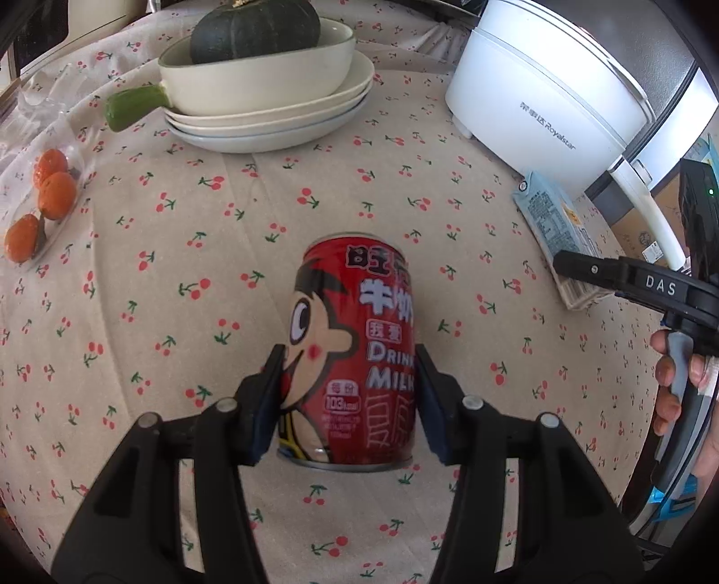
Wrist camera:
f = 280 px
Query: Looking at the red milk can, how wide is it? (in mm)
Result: Approximately 45 mm.
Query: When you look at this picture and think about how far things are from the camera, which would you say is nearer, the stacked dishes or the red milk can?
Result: The red milk can sits closer.
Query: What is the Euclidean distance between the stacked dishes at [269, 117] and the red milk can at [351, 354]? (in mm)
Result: I'd say 137 mm.
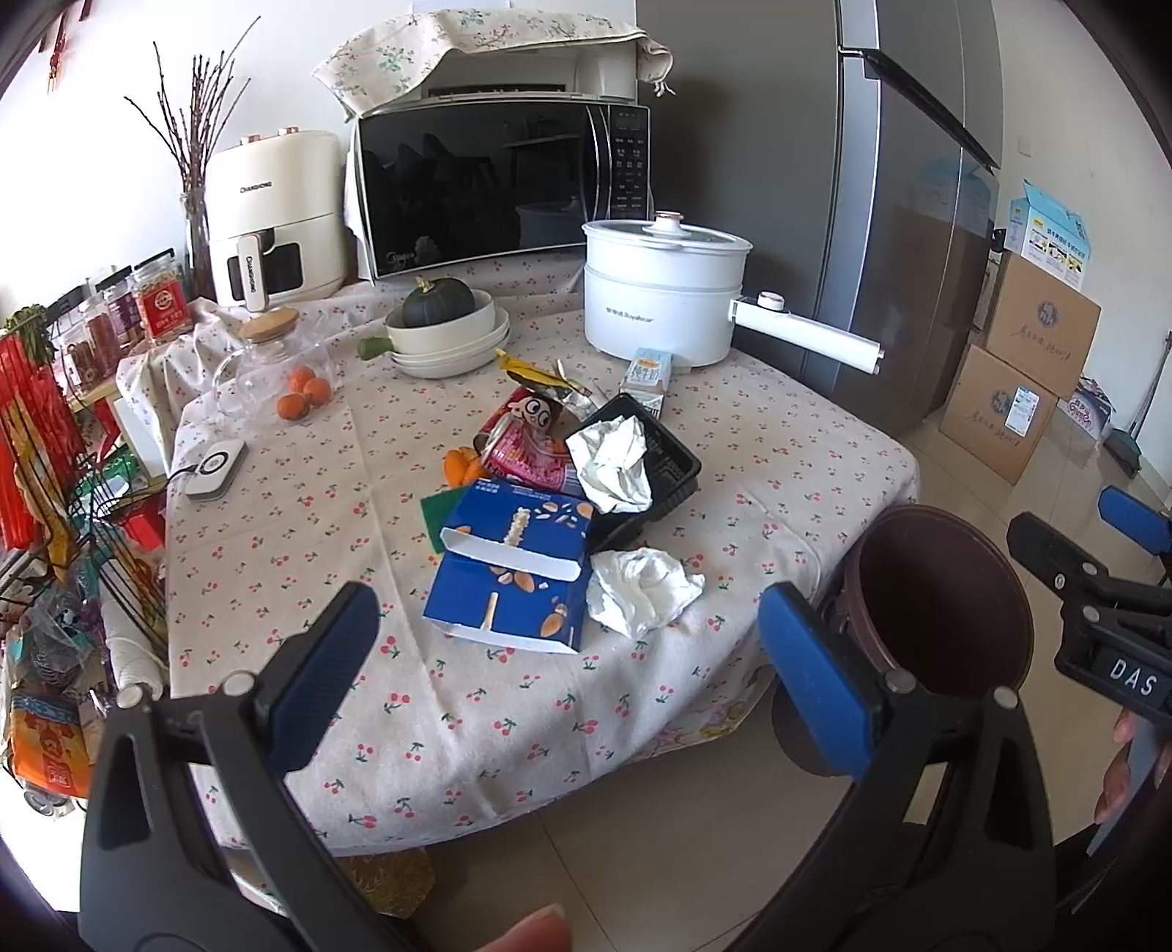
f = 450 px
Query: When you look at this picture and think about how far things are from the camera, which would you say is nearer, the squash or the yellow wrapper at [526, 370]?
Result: The yellow wrapper sits closer.
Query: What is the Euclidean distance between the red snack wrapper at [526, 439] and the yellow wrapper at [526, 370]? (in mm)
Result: I'd say 109 mm.
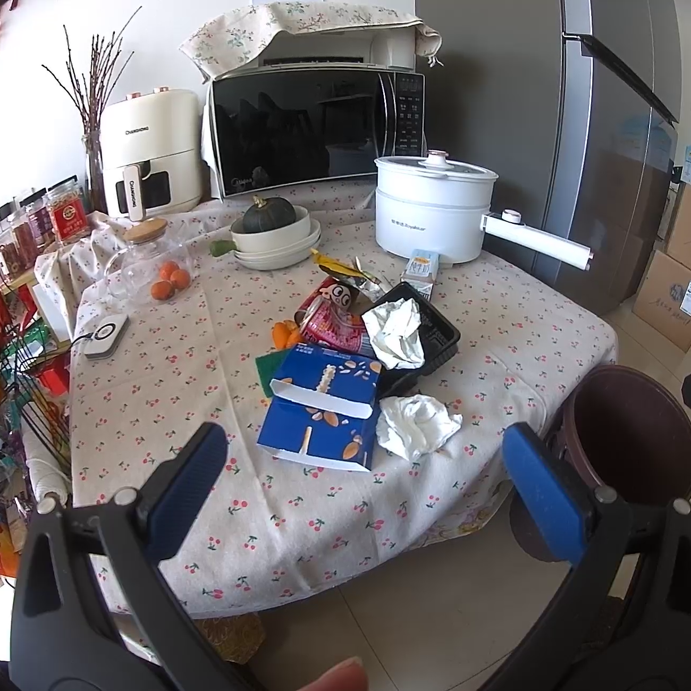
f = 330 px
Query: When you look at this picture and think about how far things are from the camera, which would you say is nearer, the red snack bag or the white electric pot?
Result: The red snack bag sits closer.
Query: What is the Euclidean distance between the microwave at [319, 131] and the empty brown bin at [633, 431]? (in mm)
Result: I'd say 806 mm.
